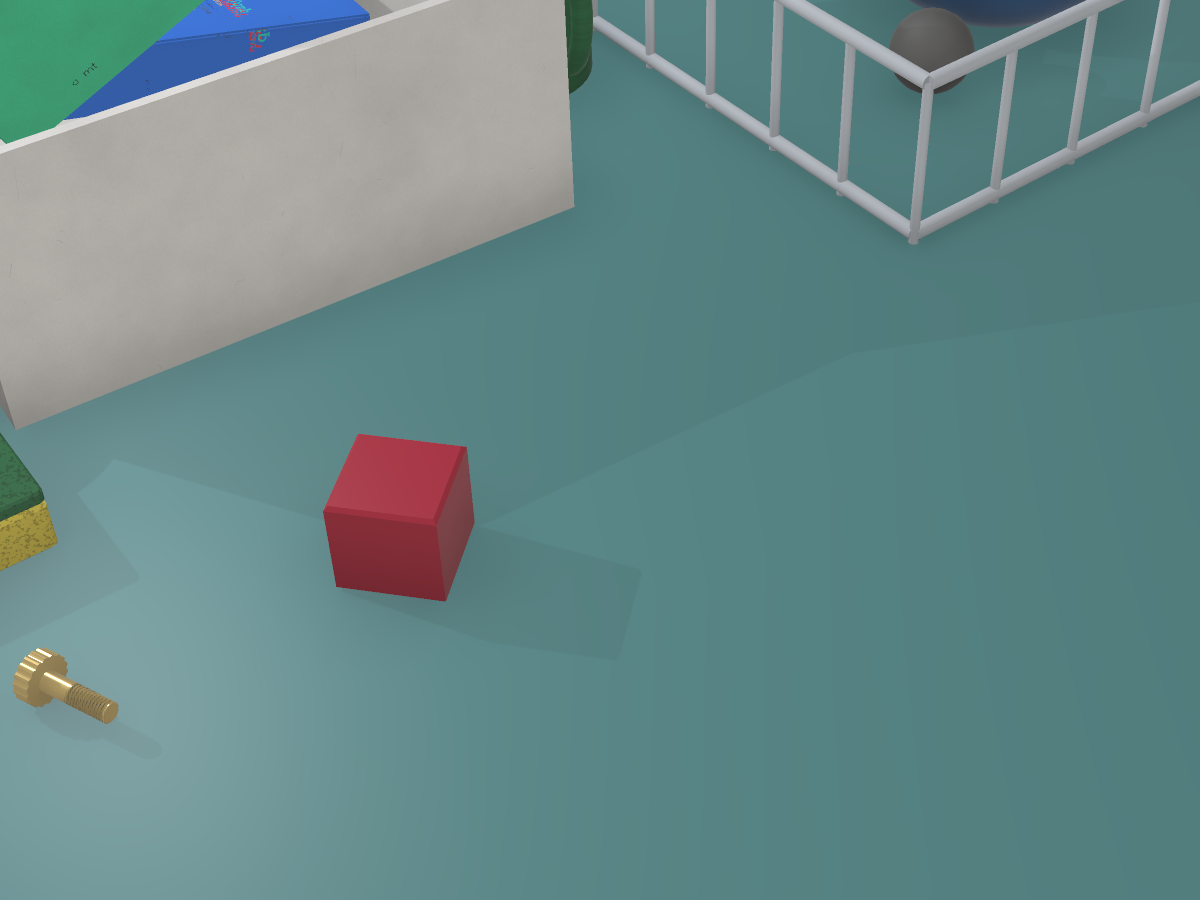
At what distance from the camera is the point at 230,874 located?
1.984ft

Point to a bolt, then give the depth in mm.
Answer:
(53, 682), 648 mm

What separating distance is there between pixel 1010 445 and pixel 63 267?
1.197 feet

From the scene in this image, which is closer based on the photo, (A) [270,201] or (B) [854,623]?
(B) [854,623]

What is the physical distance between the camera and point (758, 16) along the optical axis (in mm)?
980

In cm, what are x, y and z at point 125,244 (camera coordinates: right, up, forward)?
(-18.1, 7.9, 74.2)

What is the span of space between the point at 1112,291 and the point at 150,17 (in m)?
0.41

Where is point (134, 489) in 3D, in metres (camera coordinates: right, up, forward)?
(-0.176, -0.015, 0.736)

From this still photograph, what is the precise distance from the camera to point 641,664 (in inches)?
26.11

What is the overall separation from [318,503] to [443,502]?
3.08 inches

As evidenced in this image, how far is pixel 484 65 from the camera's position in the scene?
790 mm

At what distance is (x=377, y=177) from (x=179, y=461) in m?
0.14

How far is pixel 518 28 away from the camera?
0.79m

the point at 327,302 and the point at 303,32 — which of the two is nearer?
the point at 327,302

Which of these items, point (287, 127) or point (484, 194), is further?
point (484, 194)

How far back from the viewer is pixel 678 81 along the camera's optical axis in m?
0.93

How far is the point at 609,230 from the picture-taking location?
2.785 feet

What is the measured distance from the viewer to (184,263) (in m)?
0.76
